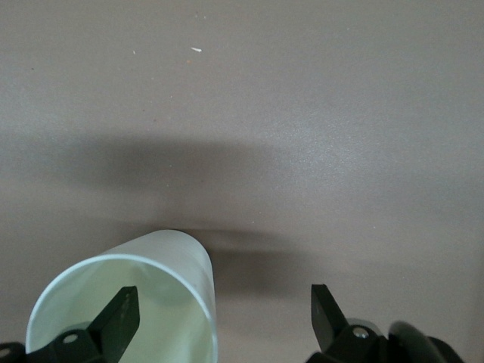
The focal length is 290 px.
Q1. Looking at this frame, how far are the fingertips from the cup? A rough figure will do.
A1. 6 cm.

